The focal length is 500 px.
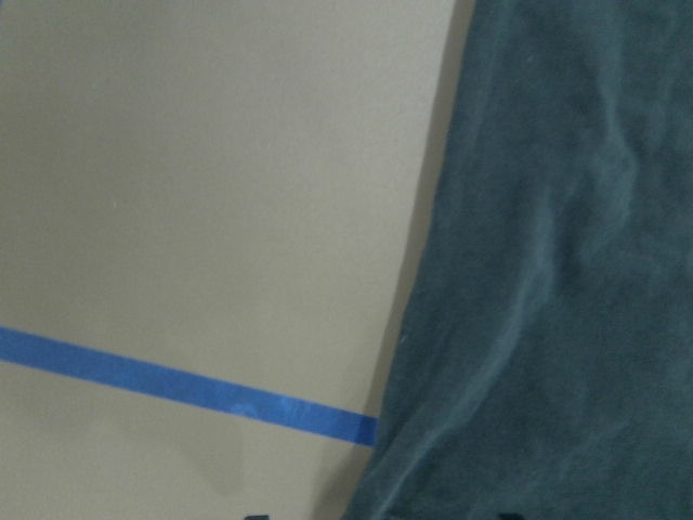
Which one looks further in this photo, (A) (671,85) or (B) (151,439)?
(A) (671,85)

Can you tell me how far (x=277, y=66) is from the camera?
16.4cm

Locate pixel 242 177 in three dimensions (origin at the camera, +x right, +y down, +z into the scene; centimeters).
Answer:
(-3.4, -2.8, 16.3)

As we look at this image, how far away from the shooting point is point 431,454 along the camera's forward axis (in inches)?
6.72

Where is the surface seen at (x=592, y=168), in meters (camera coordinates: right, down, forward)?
(0.088, -0.034, 0.181)

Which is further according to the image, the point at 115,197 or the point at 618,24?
the point at 618,24

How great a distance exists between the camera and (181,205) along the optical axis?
160mm

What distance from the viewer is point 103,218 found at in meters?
0.156

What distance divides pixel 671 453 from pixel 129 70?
231 millimetres

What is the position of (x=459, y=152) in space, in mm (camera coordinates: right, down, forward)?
(39, -38, 173)

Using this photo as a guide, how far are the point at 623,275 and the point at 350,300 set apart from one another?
3.96 inches

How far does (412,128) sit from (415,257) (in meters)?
0.044

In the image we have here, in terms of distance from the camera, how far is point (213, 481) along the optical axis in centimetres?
16.2

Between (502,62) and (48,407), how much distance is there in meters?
0.187

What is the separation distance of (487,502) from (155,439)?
11.3cm

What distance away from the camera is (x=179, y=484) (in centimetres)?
16.1

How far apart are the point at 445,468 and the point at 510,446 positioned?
24mm

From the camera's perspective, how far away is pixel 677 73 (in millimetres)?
187

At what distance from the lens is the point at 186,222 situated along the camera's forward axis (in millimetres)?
160

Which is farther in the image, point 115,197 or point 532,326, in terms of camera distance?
point 532,326

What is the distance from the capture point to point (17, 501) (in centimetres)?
15.3
